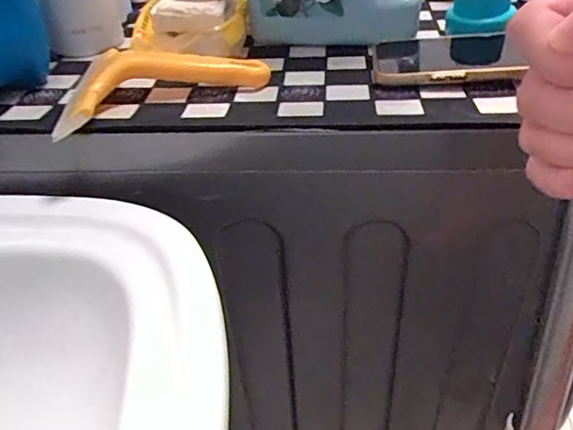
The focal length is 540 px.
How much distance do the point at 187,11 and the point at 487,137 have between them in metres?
0.254

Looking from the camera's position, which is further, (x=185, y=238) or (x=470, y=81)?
(x=470, y=81)

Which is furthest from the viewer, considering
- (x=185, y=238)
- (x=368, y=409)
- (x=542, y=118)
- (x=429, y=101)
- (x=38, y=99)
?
(x=368, y=409)

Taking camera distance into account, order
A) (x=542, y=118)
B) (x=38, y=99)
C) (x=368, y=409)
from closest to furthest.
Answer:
(x=542, y=118) → (x=38, y=99) → (x=368, y=409)

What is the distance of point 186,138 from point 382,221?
158 mm

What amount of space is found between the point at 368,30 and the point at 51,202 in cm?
29.3

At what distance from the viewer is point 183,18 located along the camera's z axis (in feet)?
1.449

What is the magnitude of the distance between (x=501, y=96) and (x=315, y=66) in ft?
0.487

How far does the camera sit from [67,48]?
498mm

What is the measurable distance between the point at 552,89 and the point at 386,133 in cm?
16.1

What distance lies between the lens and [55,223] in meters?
0.376

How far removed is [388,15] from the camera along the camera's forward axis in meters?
0.459

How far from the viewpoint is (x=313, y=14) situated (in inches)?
18.33

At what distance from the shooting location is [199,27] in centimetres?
44.3

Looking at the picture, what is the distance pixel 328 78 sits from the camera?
1.418 feet

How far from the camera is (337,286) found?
46.5 centimetres

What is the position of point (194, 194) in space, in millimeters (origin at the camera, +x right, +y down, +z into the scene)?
(-68, -15, 406)

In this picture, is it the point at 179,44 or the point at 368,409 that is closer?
the point at 179,44

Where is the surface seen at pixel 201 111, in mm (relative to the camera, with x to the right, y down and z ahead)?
(-63, -76, 399)

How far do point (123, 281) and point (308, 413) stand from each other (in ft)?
0.964

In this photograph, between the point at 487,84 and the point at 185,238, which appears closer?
the point at 185,238

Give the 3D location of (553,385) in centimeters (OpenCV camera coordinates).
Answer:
(14.6, 9.3, 29.7)

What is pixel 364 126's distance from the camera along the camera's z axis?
0.361m
